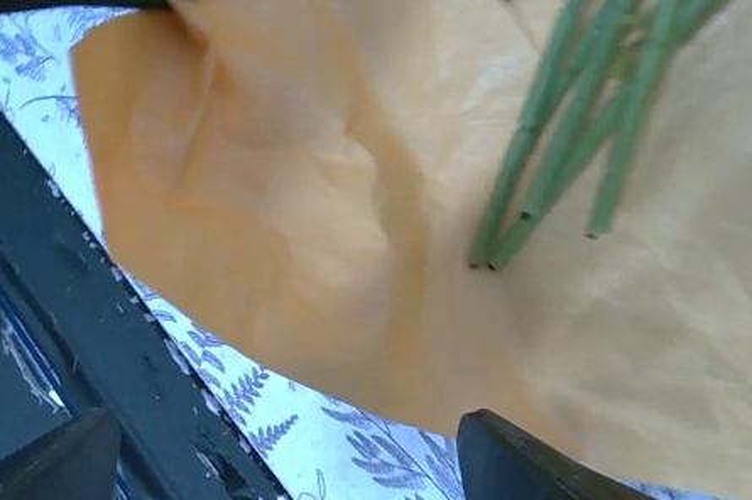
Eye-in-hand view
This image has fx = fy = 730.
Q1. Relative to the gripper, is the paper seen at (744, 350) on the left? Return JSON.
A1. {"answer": false}

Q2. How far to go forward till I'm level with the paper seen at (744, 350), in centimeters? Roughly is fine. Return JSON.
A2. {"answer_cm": 3}

